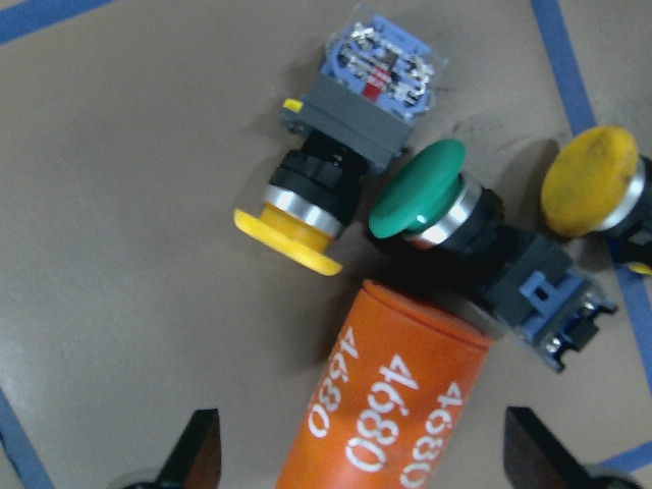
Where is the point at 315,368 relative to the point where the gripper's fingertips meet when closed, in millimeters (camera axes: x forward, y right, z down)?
(18, -18, -11)

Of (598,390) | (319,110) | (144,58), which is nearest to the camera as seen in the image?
(319,110)

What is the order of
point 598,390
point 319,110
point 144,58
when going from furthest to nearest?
point 598,390, point 144,58, point 319,110

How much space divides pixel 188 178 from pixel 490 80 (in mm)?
115

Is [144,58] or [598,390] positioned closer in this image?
[144,58]

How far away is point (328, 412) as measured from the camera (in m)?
0.146

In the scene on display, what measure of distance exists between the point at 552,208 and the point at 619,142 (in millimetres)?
30

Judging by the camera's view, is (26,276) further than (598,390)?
No

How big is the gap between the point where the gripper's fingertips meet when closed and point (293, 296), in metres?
0.049

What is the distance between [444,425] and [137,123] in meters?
0.141

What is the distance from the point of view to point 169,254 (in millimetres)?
169

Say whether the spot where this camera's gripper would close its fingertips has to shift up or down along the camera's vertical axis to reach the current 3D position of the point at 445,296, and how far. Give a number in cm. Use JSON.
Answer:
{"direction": "up", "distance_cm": 3.8}

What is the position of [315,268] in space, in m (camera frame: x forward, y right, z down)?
(0.142, -0.005, 0.007)

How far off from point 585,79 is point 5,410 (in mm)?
245

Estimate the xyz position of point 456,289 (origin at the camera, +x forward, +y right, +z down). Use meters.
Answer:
(0.170, 0.046, 0.017)

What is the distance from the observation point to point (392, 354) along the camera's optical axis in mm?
138

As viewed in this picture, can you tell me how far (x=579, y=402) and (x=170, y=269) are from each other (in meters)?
0.168

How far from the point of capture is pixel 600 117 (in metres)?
0.177

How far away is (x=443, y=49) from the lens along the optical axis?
170 millimetres

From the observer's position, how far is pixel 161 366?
0.173 metres

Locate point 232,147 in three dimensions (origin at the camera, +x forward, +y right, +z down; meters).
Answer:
(0.167, -0.035, -0.034)

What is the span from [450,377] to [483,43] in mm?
118

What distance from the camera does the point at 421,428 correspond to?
137mm

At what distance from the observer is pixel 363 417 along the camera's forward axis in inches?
5.48

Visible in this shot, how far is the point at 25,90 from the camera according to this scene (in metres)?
0.159

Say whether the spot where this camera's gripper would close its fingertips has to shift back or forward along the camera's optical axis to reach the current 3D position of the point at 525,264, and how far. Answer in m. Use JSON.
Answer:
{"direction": "back", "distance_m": 0.019}

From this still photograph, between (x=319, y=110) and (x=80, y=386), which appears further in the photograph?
(x=80, y=386)
